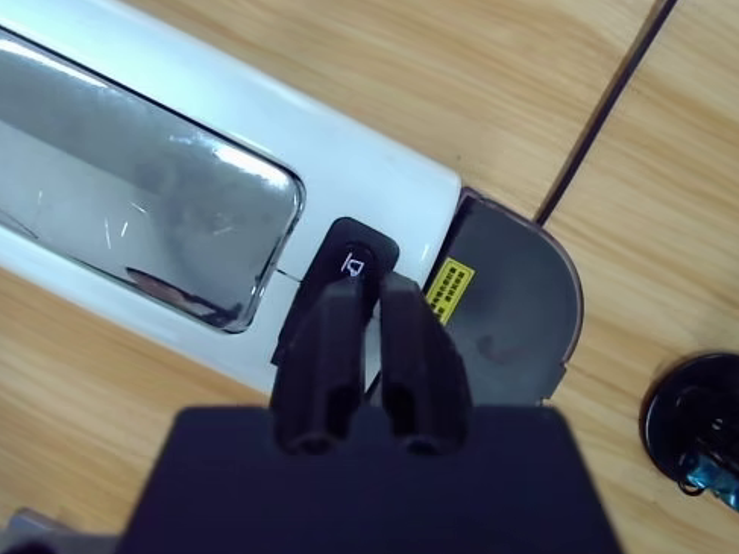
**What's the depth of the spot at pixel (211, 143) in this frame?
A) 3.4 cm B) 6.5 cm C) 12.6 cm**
C) 12.6 cm

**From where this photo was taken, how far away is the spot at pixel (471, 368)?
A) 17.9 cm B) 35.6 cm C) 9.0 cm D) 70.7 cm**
A) 17.9 cm

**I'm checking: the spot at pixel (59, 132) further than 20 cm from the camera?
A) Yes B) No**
B) No

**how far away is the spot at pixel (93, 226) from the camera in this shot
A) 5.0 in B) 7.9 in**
A) 5.0 in

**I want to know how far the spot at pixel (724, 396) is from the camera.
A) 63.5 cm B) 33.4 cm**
B) 33.4 cm

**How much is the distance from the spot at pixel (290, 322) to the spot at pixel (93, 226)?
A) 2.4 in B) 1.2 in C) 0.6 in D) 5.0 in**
A) 2.4 in

